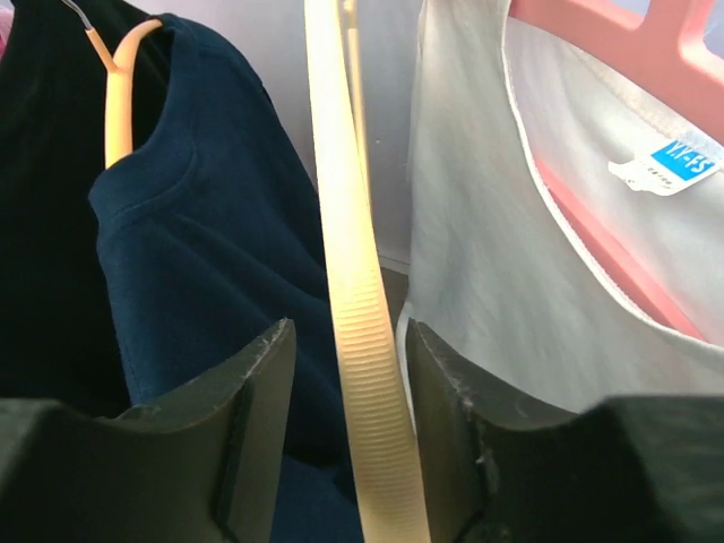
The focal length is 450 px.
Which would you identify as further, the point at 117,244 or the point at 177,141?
the point at 177,141

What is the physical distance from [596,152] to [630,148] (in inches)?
0.62

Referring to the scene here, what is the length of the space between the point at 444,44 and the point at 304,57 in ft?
0.902

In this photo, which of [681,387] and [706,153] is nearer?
[706,153]

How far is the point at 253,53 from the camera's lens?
0.515 m

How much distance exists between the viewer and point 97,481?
4.1 centimetres

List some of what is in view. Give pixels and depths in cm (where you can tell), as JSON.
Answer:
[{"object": "navy shirt", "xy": [215, 249], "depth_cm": 22.7}, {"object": "pink hanger", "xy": [634, 34]}, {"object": "blue label", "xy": [679, 164], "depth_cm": 15.1}]

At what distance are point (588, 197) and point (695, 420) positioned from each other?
18.1 centimetres

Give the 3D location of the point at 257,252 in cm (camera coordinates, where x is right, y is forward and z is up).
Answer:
(-6.2, 27.8, 1.5)

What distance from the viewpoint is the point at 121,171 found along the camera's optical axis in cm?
19.1

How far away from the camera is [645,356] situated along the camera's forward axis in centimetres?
18.3

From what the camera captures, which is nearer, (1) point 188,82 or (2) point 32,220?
(2) point 32,220

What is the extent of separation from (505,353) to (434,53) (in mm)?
254

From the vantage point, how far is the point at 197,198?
23.0cm

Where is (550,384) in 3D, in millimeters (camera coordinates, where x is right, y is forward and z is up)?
(135, 308, -75)

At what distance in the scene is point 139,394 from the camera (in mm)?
176

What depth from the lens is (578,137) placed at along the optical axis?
187 mm

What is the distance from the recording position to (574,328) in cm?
23.8
